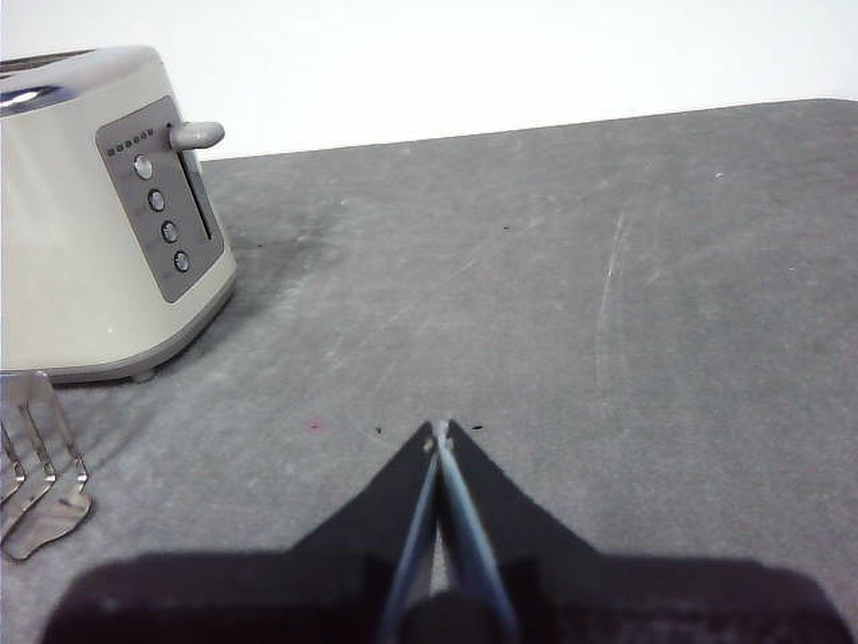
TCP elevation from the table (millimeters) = 125
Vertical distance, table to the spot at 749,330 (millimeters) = 0
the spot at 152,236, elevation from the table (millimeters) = 87
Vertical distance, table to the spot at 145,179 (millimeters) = 118
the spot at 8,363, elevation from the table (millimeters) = 30
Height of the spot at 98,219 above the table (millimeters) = 110
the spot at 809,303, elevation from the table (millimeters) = 0
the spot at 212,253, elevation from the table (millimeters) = 50
